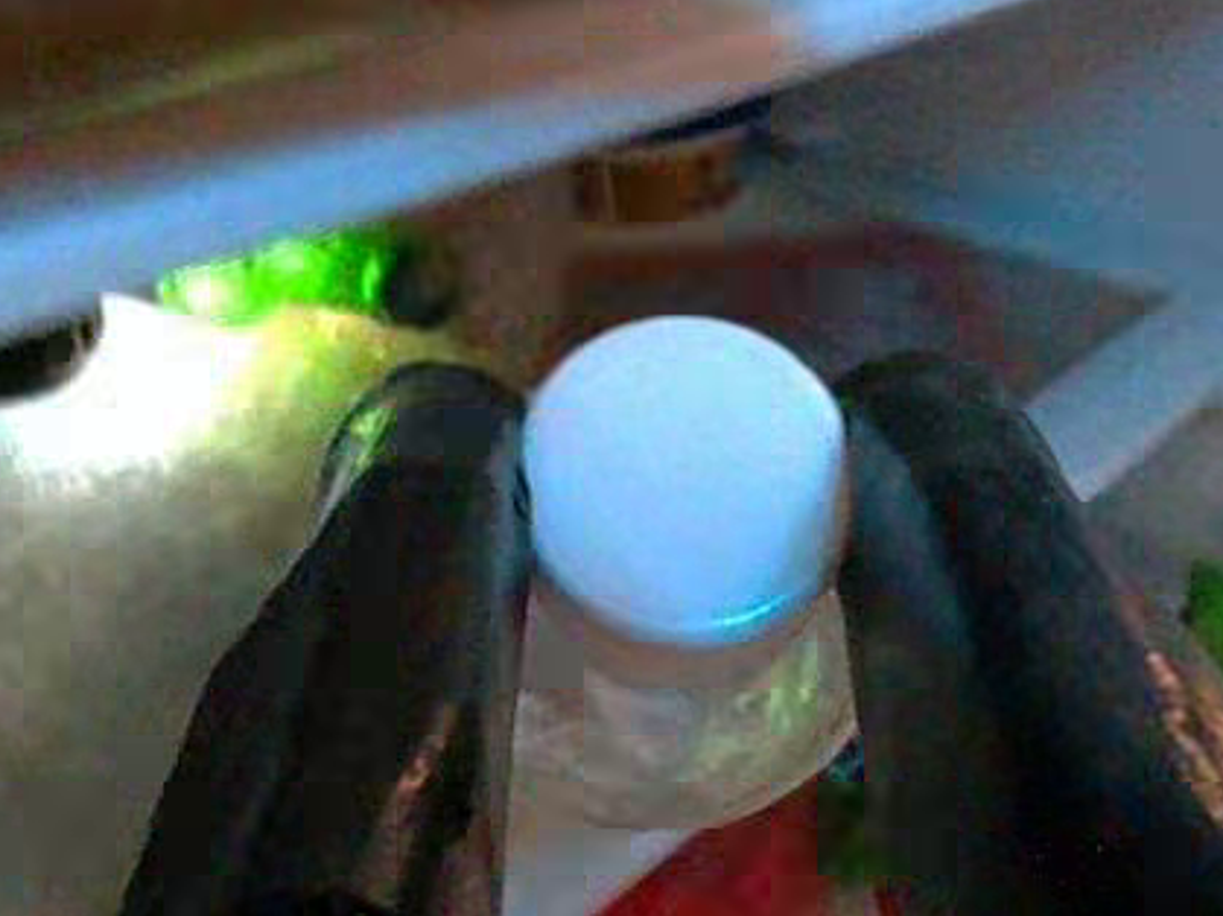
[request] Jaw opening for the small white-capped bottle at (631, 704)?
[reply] 2.2 cm
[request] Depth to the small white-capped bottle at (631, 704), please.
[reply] 10.9 cm
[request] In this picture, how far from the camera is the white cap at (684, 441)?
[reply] 9.4 cm
